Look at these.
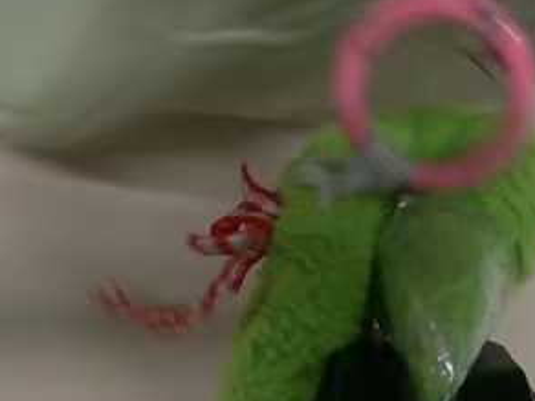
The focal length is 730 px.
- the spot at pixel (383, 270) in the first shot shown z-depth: 8.4 centimetres
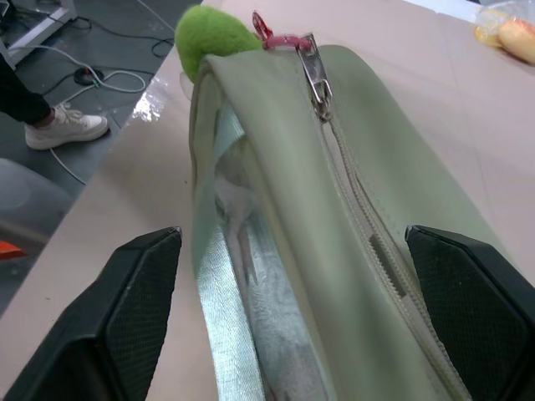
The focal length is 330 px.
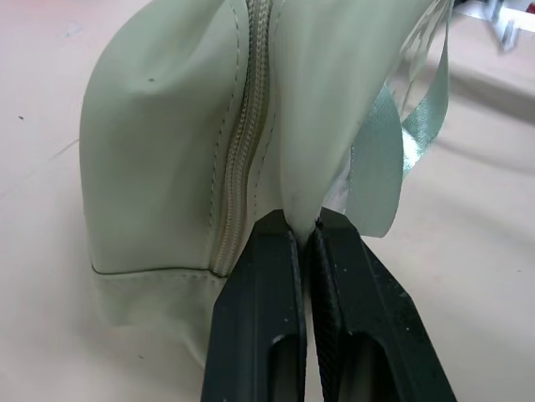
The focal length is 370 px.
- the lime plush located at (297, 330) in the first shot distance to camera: 8.9 centimetres
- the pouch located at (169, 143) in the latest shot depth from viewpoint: 10.0 centimetres
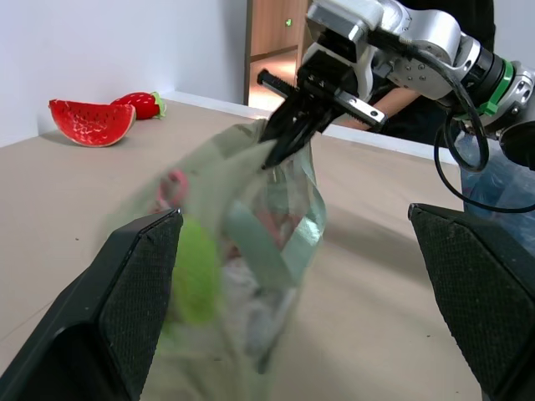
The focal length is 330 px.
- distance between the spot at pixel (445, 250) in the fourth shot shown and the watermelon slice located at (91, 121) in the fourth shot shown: 64.3 centimetres
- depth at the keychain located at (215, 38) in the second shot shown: 15.6 centimetres
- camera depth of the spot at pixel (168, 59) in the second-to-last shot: 9.6 centimetres
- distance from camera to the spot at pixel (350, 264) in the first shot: 8.7 centimetres
